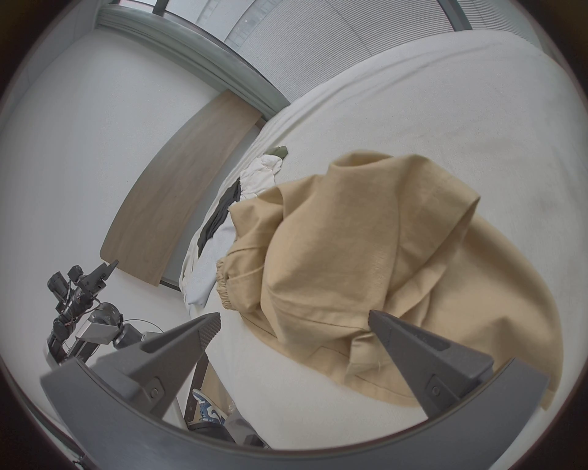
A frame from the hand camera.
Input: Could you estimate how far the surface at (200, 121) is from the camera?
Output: Roughly 85 cm.
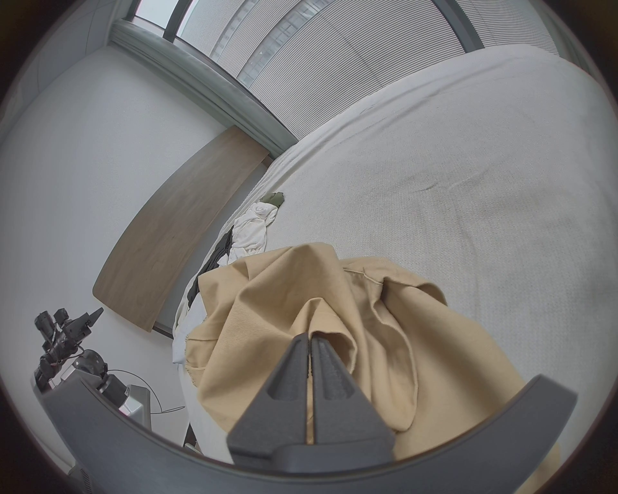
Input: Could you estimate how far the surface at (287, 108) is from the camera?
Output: Roughly 104 cm.
